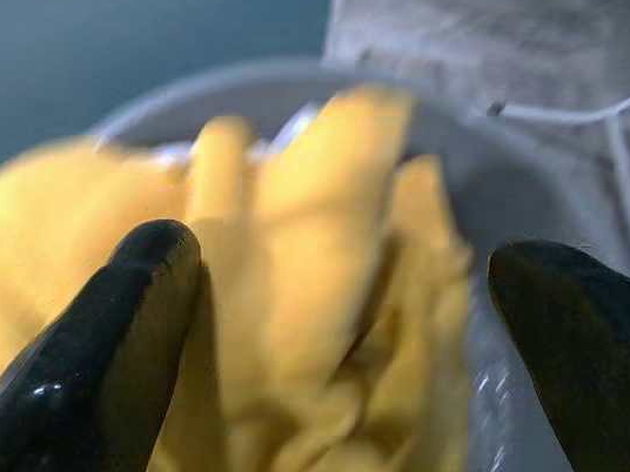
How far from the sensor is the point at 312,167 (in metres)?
0.122

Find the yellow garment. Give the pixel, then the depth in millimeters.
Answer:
[295,301], 97 millimeters

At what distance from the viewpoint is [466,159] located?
1.024 feet

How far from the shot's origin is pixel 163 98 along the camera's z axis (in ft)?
0.852

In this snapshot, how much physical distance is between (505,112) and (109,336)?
3.715 ft

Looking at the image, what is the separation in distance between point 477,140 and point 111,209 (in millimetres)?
247

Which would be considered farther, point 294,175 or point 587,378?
point 294,175

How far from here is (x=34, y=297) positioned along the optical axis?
0.104 meters

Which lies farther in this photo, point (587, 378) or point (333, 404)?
point (333, 404)

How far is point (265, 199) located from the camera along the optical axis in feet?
0.386

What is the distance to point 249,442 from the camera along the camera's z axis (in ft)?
0.298

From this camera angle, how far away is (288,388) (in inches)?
3.65

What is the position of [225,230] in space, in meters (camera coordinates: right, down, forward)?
(-0.020, -0.001, 0.105)

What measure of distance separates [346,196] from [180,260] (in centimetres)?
4.4

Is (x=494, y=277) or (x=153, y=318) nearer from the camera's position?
(x=153, y=318)

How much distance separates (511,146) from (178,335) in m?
0.263

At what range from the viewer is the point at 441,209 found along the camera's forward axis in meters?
0.230

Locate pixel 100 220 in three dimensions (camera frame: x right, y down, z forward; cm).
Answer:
(-5.1, -0.4, 11.4)
